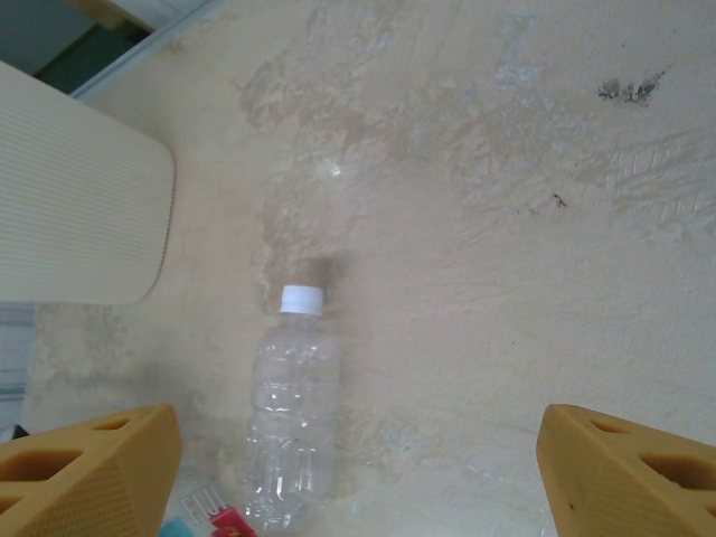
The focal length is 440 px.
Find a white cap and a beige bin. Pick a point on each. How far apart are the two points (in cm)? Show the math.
White cap: at (302, 299), depth ~ 31.8 cm
Beige bin: at (87, 184), depth ~ 42.2 cm
Difference across the image ~ 24.3 cm
Depth difference = 42.2 - 31.8 = 10.4 cm
Distance = sqrt(difference across the image**2 + depth difference**2) = sqrt(24.3**2 + 10.4**2) = 26.4 cm
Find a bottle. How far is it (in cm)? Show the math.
Location: (297, 368)
Edge pixels: (253, 408), (334, 416)
Size in the image = sqrt((334 - 253)**2 + (416 - 408)**2) = 81 px
True size ~ 5.8 cm
Depth = focal length * true size / size in the image = 440 * 5.8 / 81 = 31.5 cm
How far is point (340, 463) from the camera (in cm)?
32.8
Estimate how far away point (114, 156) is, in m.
0.45
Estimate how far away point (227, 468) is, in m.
0.39
